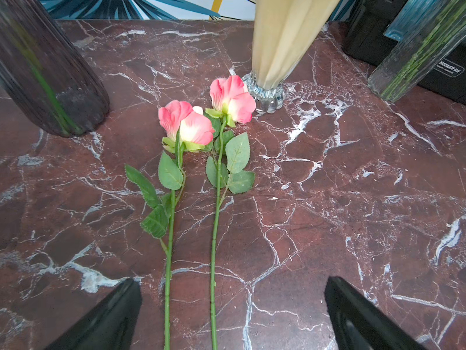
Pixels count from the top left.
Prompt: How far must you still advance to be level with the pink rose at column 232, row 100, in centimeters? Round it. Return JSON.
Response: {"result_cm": 26}

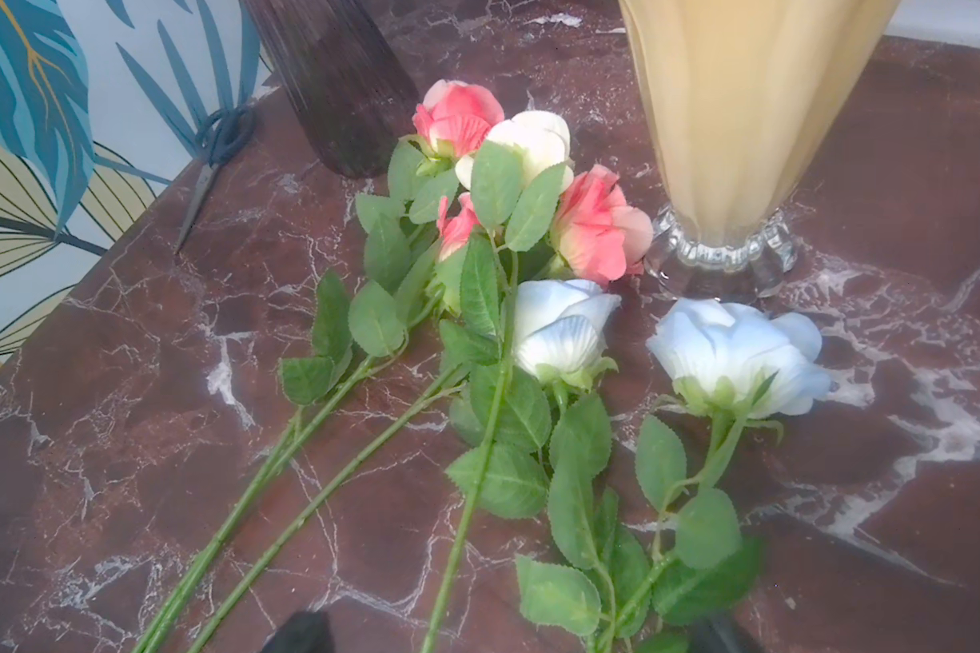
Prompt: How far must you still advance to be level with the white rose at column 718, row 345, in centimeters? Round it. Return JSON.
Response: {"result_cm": 18}

